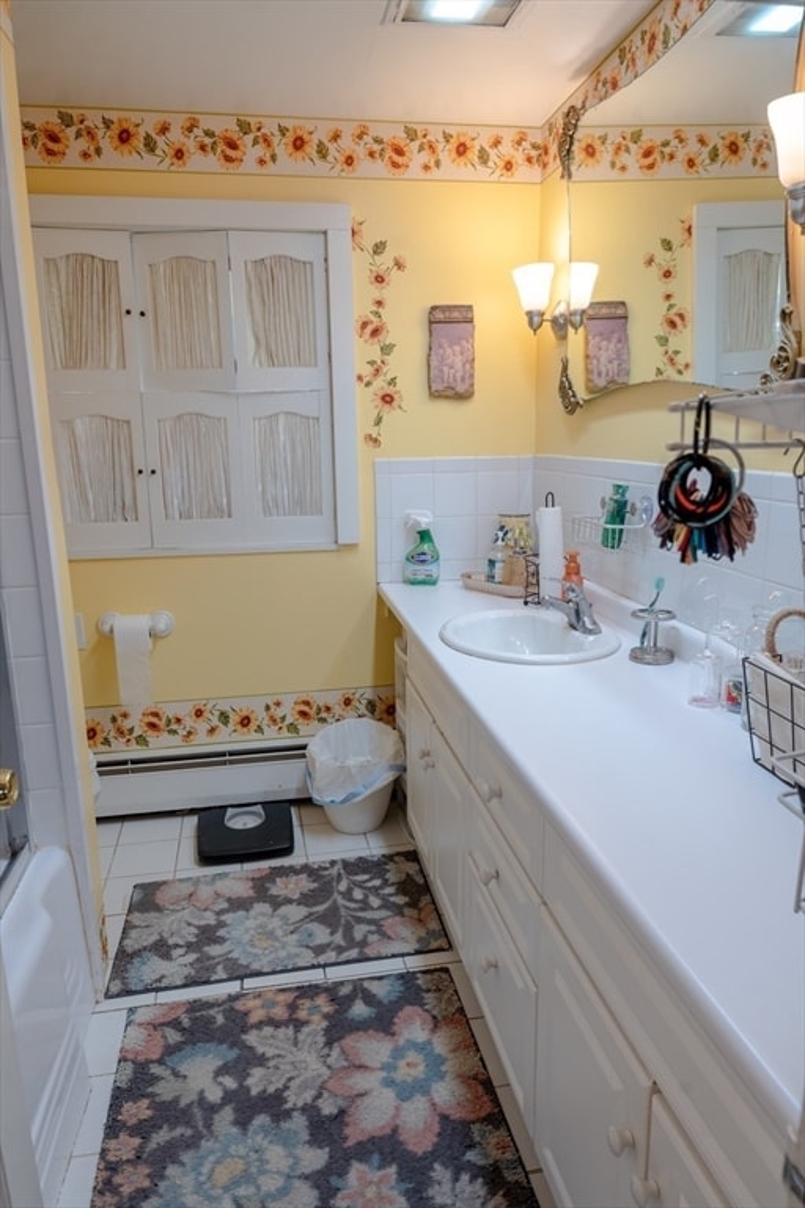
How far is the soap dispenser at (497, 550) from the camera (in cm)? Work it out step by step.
Edges: (500, 524), (493, 583)
True span ~ 18.8 cm
Span in the image = sqrt((500 - 493)**2 + (583 - 524)**2) = 59 px
Focal length ~ 790 px
Distance = focal length * true span / span in the image = 790 * 18.8 / 59 = 251.7 cm
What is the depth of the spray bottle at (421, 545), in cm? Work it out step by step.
Edges: (421, 511), (421, 586)
True span ~ 25.0 cm
Span in the image = 586 - 511 = 75 px
Distance = focal length * true span / span in the image = 790 * 25.0 / 75 = 263.3 cm
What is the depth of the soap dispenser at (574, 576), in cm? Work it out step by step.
Edges: (570, 551), (570, 599)
True span ~ 13.2 cm
Span in the image = 599 - 551 = 48 px
Distance = focal length * true span / span in the image = 790 * 13.2 / 48 = 217.2 cm
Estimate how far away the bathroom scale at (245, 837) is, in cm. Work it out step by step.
Edges: (196, 838), (293, 828)
True span ~ 32.1 cm
Span in the image = sqrt((293 - 196)**2 + (838 - 828)**2) = 98 px
Distance = focal length * true span / span in the image = 790 * 32.1 / 98 = 258.8 cm
